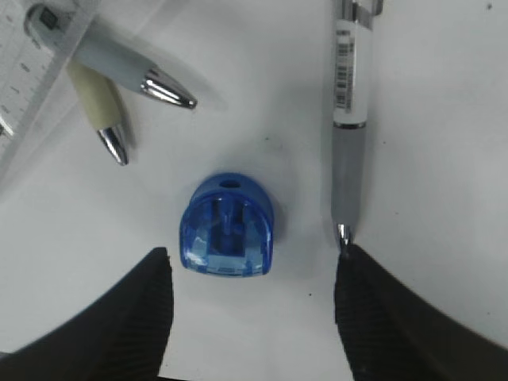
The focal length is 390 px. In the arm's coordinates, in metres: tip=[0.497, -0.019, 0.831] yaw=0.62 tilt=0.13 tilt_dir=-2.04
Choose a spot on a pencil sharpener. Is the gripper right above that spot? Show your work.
Pencil sharpener: pixel (226, 226)
Where the gripper would land: (258, 211)
Offset right in the image ≈ -0.012 m
Offset up in the image ≈ -0.008 m
Image right, in the arm's axes = (cos(yaw), sin(yaw)) = (cos(0.62), sin(0.62)) = (0.814, 0.581)
Image up, in the arm's axes = (-sin(yaw), cos(yaw)) = (-0.581, 0.814)
Move = offset right × image right + offset up × image up = -0.012 × (0.814, 0.581) + (-0.008) × (-0.581, 0.814) = (-0.005, -0.013) m
New position = tip + move = (0.497, -0.019) + (-0.005, -0.013) = (0.492, -0.032) m
Distance to move = √((-0.005)² + (-0.013)²) = 0.014 m
Lined up (within 0.02 m)? 0.014 < 0.02, so yes
